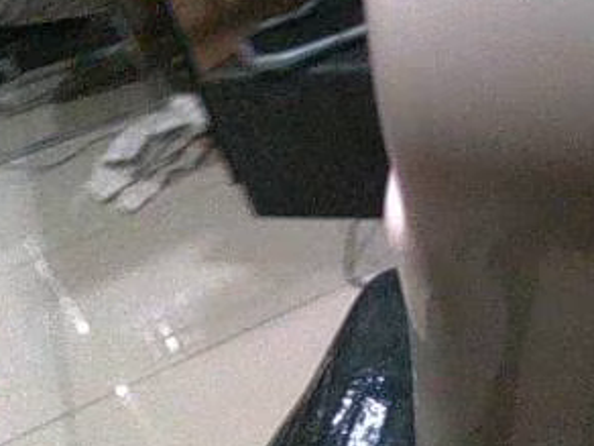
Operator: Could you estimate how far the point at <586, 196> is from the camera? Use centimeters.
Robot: 5.5
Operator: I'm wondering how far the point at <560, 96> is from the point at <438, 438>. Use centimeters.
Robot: 2.5
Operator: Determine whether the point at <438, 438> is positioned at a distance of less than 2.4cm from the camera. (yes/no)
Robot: no
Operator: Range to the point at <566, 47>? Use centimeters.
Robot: 5.3
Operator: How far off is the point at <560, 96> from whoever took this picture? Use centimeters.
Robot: 5.3
